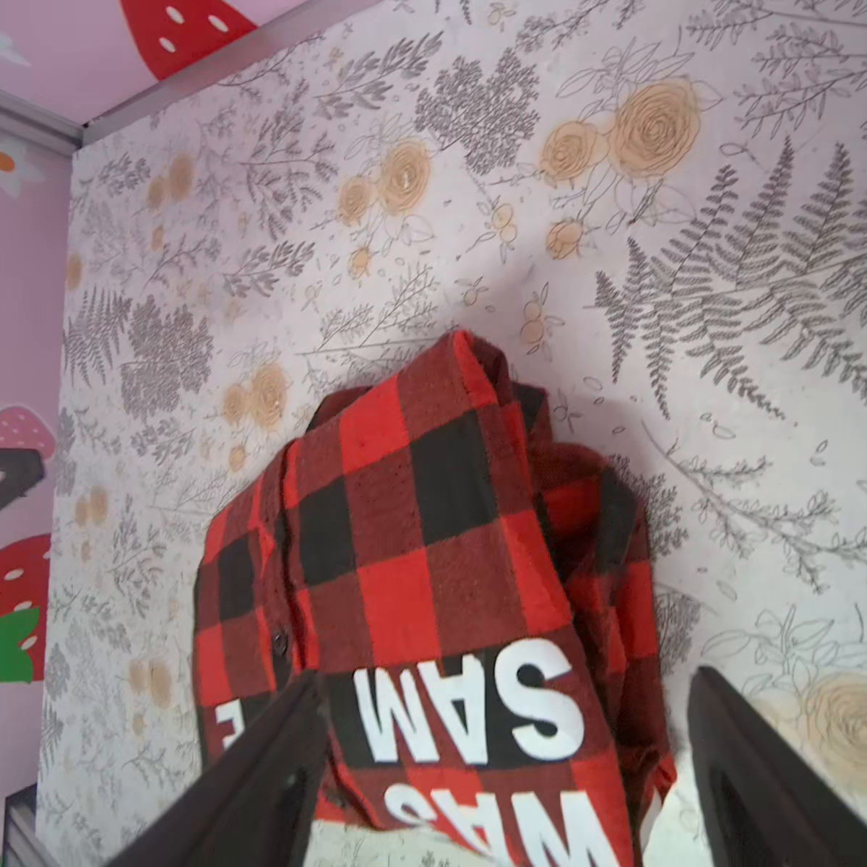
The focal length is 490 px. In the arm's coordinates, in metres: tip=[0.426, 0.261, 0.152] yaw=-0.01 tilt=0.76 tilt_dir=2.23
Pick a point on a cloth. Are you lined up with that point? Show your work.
Cloth: at (425, 561)
Spot straight below the gripper: (655, 579)
Error right in the image ≈ -0.077 m
Error up in the image ≈ 0.009 m
Image right, in the arm's axes = (cos(yaw), sin(yaw)) = (cos(-0.01), sin(-0.01)) = (1.000, -0.010)
Image up, in the arm's axes = (-sin(yaw), cos(yaw)) = (0.010, 1.000)
Move = error right × image right + error up × image up = -0.077 × (1.000, -0.010) + 0.009 × (0.010, 1.000) = (-0.077, 0.010) m
Target = tip + move = (0.426, 0.261) + (-0.077, 0.010) = (0.349, 0.271) m
Length of the move = √((-0.077)² + 0.010²) = 0.078 m
Lined up (within 0.02 m)? 0.078 ≥ 0.02, so no
